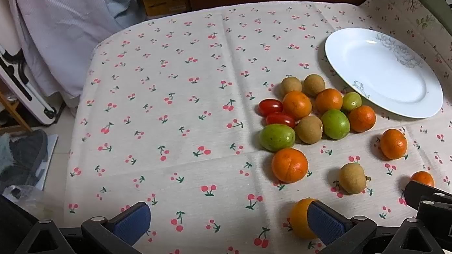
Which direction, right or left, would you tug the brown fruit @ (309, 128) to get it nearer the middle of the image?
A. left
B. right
A.
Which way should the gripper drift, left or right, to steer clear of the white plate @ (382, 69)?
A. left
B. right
A.
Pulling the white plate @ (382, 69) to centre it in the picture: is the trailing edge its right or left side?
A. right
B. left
A.
